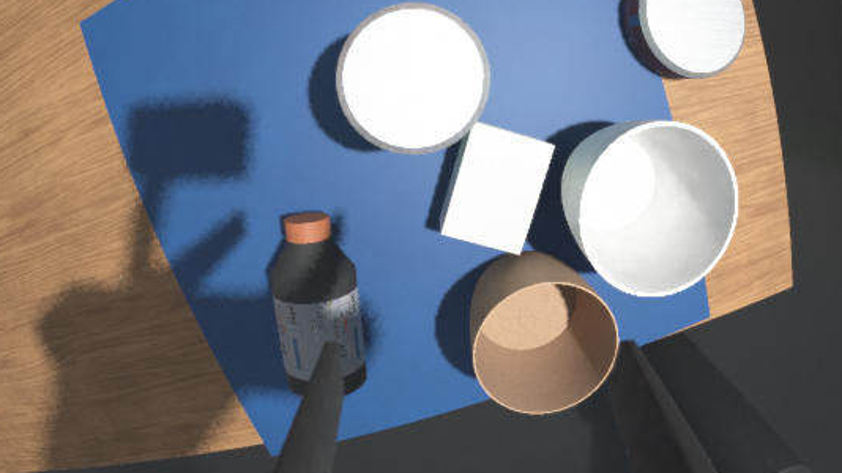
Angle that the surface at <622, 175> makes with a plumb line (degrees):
90
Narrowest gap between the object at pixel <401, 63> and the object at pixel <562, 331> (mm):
93
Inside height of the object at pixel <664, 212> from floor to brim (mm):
91
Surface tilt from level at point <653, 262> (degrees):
83
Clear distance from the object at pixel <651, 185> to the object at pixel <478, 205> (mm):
12
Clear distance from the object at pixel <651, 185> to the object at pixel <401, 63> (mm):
66
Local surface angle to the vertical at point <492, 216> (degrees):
90
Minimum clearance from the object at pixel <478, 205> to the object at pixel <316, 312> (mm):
62
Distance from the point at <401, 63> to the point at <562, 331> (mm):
244
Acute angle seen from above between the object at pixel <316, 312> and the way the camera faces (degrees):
5
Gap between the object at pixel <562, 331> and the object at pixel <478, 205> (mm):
6
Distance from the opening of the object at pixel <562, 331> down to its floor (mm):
77
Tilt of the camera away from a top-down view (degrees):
16
